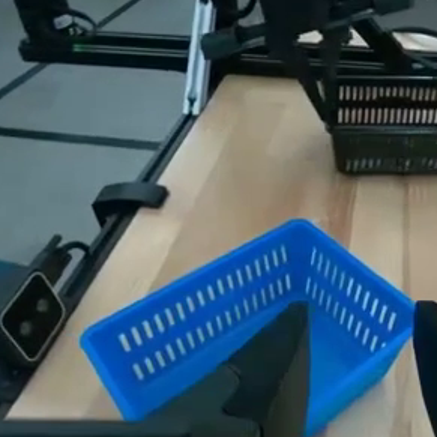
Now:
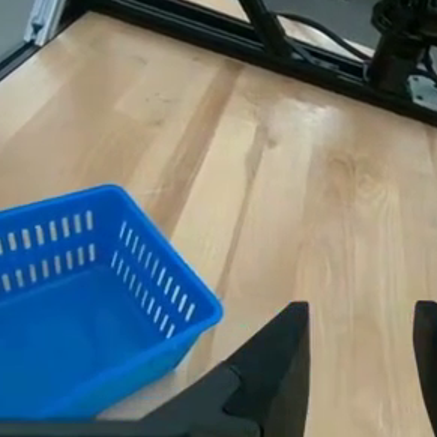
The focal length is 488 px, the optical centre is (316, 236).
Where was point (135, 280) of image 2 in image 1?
[332, 300]
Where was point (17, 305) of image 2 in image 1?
[238, 336]
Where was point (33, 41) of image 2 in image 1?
[191, 112]
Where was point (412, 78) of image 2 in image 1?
out of view
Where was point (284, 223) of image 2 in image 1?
out of view
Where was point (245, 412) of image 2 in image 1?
on the gripper
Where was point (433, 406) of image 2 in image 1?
on the gripper
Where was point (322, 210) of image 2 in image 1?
out of view
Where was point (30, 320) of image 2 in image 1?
hidden
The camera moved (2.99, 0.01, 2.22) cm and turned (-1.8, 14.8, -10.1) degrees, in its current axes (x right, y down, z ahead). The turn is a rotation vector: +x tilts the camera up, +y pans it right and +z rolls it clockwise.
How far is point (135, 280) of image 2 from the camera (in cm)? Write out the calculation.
Match in image 1: (332, 300)
Lens distortion: small
Corrected for the turn = (332, 300) rotated by (1.8, -14.8, 10.1) degrees = (194, 277)
Disparity in x = 194 - 135 = 59 px
Pixels from centre = 194 - 316 = -122 px
Depth = (focal length * move right - pixels from centre * move ahead) / disparity = (488 * 2.99 - (-122) * 2.22) / 59 = (1459.12 - (-270.84)) / 59 = 1729.96 / 59 = 29.3 cm
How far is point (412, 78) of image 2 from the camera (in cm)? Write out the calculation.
Match in image 1: out of view, so can't triangulate
Estimated depth ~ 61.5 cm
